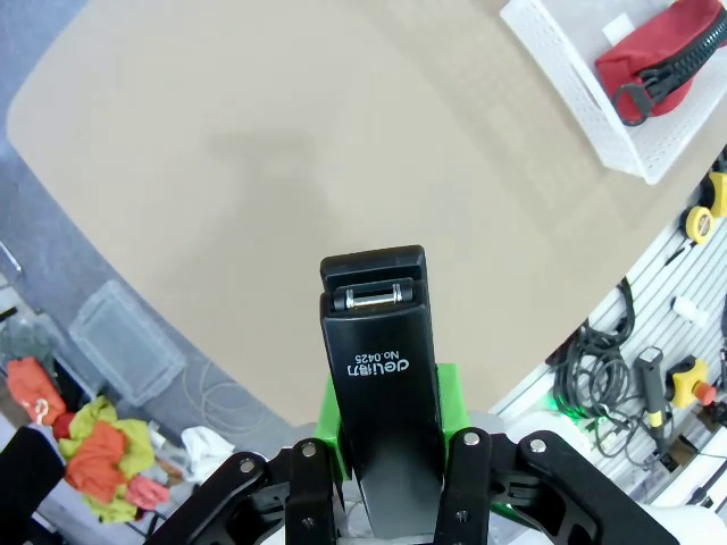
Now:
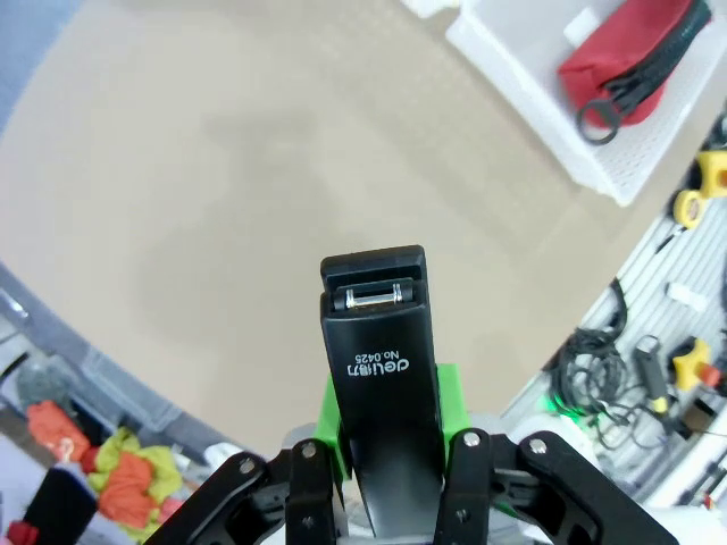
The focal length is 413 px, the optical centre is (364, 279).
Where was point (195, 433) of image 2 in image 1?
[175, 412]
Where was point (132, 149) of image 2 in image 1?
[189, 64]
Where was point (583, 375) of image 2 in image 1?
[586, 377]
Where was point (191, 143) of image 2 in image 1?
[250, 66]
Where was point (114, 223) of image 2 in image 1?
[155, 133]
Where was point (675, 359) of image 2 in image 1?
[674, 375]
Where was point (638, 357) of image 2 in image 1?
[641, 366]
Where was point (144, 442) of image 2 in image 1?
[122, 414]
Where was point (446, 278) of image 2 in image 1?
[477, 237]
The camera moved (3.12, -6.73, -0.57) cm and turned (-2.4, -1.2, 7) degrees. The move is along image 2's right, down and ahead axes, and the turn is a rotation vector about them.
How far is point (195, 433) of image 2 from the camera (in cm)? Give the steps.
Match in image 1: (175, 412)
Lens distortion: too large to triangulate
Estimated depth ~ 137.9 cm
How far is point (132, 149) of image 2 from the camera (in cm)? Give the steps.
Match in image 1: (189, 64)
Lens distortion: too large to triangulate
Estimated depth ~ 30.1 cm
